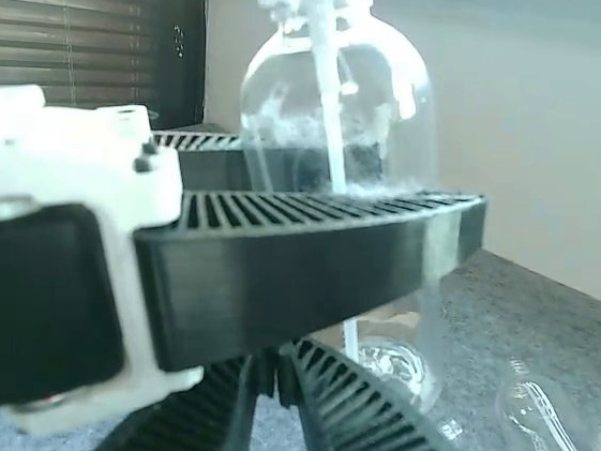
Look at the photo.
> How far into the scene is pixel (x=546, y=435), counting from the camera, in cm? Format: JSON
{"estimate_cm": 27.6}
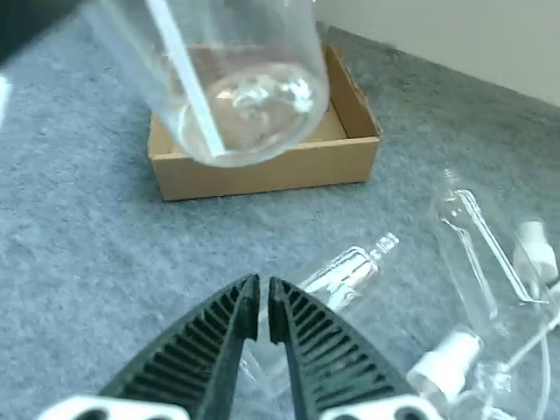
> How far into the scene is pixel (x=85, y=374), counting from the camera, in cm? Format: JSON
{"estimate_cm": 20.1}
